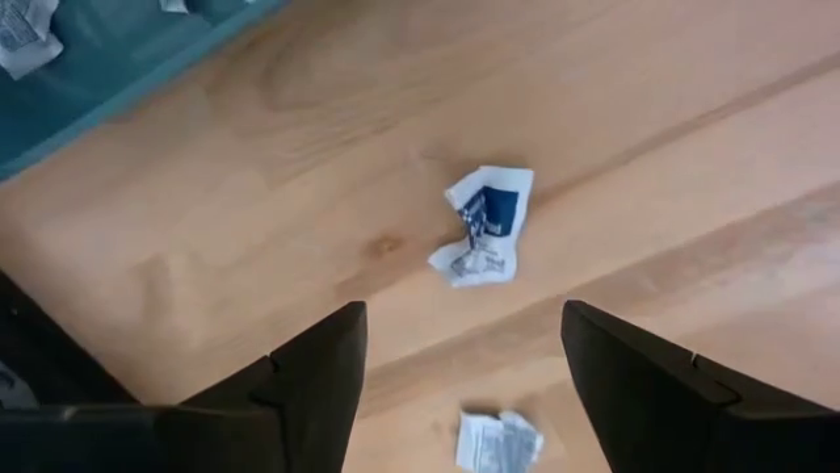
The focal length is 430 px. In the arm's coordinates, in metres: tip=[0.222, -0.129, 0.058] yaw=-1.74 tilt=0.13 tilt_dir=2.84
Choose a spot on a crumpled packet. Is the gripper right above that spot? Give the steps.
Crumpled packet: pixel (483, 242)
Spot straight below the gripper: (452, 216)
Offset right in the picture ≈ 0.013 m
Offset up in the picture ≈ -0.009 m
Picture right, in the arm's axes = (cos(yaw), sin(yaw)) = (cos(-1.74), sin(-1.74)) = (-0.168, -0.986)
Picture up, in the arm's axes = (-sin(yaw), cos(yaw)) = (0.986, -0.168)
Move = offset right · picture right + offset up · picture up = 0.013 · (-0.168, -0.986) + (-0.009) · (0.986, -0.168) = (-0.011, -0.011) m
New position = tip + move = (0.222, -0.129) + (-0.011, -0.011) = (0.211, -0.140) m
Length of the move = √((-0.011)² + (-0.011)²) = 0.016 m
Lined up (within 0.02 m)? 0.016 < 0.02, so yes
